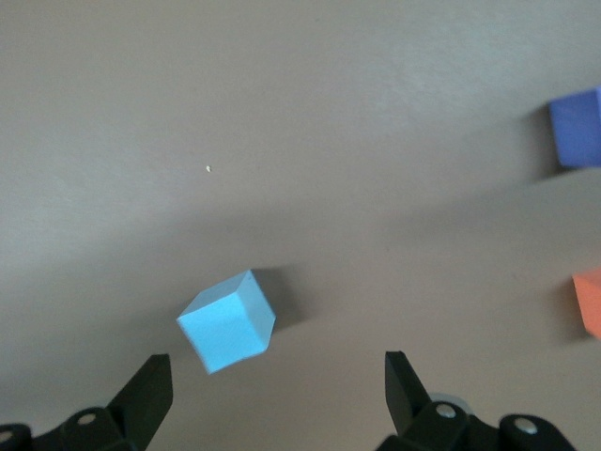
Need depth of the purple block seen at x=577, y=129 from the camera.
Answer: Around 285mm.
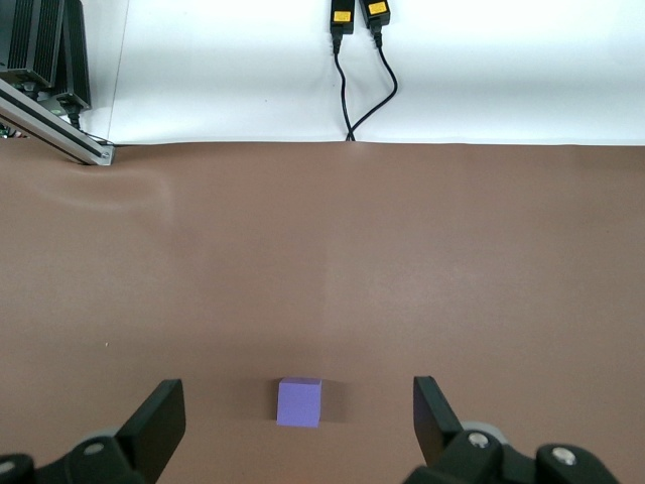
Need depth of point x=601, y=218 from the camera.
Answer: Around 650mm.
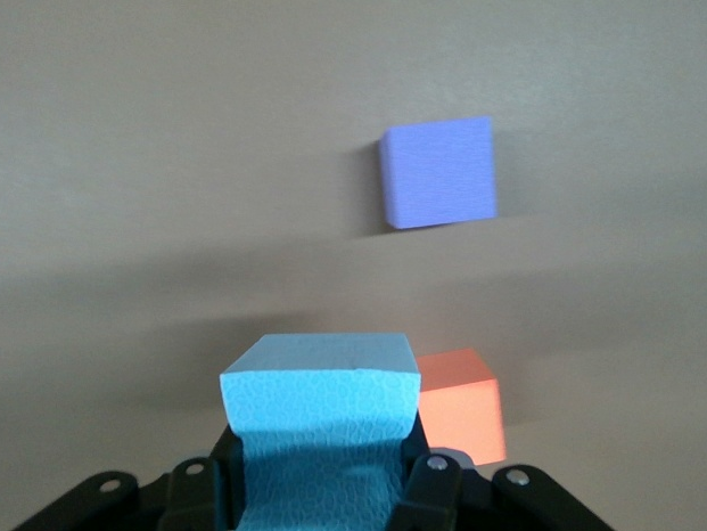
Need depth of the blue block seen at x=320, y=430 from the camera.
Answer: Around 132mm.
